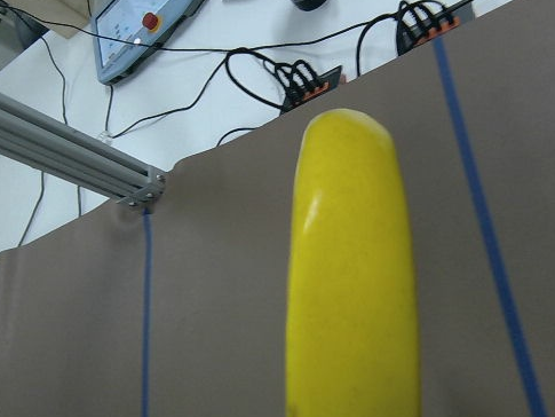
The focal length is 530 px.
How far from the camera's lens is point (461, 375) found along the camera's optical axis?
0.38 m

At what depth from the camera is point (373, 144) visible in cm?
15.2

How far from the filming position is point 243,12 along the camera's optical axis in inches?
35.60

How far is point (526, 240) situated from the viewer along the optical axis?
0.38 metres

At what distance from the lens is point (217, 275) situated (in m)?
0.59

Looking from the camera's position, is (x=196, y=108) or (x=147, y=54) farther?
(x=147, y=54)

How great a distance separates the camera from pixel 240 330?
0.54 m

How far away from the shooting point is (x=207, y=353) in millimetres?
565

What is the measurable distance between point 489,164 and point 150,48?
797 millimetres

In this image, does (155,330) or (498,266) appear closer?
(498,266)

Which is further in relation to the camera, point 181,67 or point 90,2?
point 90,2

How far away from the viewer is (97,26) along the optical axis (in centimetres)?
120.6

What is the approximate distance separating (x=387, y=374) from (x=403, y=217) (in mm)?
42

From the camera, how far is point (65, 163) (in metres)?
0.58

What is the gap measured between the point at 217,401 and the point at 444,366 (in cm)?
24.5

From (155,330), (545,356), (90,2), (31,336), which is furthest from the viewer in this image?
(90,2)

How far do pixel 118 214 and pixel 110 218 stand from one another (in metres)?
0.02

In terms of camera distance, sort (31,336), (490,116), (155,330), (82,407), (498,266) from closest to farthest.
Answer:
(498,266) → (490,116) → (155,330) → (82,407) → (31,336)

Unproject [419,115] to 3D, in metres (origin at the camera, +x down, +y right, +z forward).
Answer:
(-0.086, 0.130, 0.479)

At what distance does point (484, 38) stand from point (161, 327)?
463 millimetres

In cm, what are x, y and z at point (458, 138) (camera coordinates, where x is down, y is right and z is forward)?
(-6.0, 15.5, 44.6)

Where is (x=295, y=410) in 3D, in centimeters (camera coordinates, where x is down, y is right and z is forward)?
(4.9, 0.4, 12.7)

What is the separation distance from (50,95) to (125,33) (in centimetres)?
37.1
